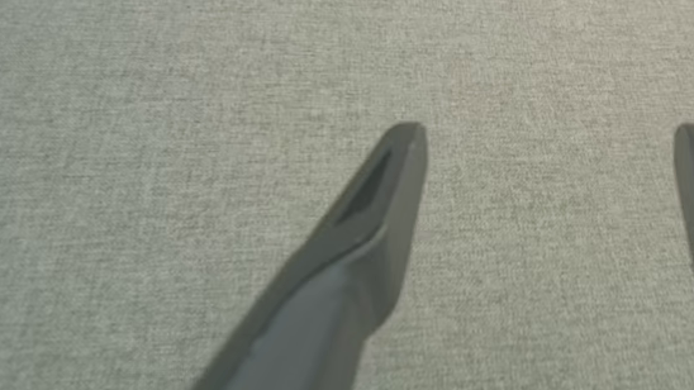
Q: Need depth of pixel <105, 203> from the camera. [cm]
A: 18.7 cm
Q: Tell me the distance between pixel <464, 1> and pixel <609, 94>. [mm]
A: 68 mm
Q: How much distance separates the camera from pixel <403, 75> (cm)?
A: 21.0 cm
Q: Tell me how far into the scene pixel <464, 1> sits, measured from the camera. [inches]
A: 9.1 in
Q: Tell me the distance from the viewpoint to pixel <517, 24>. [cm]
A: 22.3 cm
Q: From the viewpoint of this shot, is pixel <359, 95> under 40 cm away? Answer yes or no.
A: yes
